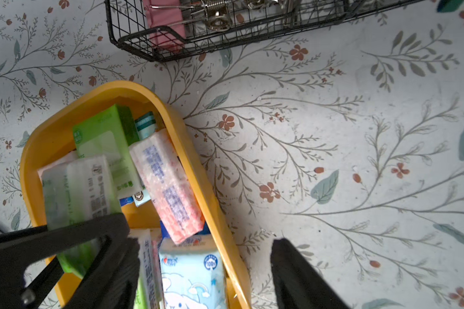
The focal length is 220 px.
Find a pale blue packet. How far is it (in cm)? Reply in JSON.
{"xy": [192, 265], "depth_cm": 17.3}
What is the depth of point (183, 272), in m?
0.174
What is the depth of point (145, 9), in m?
0.213
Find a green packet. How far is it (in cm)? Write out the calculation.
Position in the image: (106, 134)
Edge pixels: (99, 113), (123, 197)
Apparent size = √((123 − 99)² + (197 − 113)²) = 87 px
True size ≈ 7.3 cm
Depth = focal length × true size / apparent size = 220 × 7.3 / 87 = 18.5 cm
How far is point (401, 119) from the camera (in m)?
0.189
